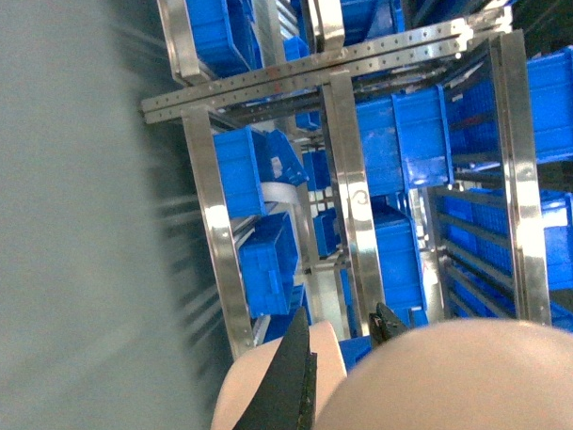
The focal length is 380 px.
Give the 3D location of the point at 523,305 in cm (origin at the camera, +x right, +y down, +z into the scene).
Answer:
(82.2, 31.4, 127.1)

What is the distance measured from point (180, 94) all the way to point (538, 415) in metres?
1.662

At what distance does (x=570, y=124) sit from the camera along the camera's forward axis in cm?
119.2

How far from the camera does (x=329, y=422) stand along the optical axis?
0.218 feet

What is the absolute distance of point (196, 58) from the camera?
1405mm

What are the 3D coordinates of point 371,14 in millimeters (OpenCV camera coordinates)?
(306, -723, 1361)

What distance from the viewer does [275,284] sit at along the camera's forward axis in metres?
1.582

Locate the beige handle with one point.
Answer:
(327, 350)

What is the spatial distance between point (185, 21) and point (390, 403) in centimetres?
155.7

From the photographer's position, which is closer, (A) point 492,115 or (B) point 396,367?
(B) point 396,367

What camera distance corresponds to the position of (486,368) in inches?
2.52

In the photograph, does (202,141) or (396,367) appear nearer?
(396,367)

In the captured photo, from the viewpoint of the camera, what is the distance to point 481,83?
1.333 metres

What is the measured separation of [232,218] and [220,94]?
501 millimetres

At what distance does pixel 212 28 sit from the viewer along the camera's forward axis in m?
1.411

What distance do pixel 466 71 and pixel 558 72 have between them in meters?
0.306

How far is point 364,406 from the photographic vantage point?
0.066m

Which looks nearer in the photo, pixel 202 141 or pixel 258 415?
pixel 258 415
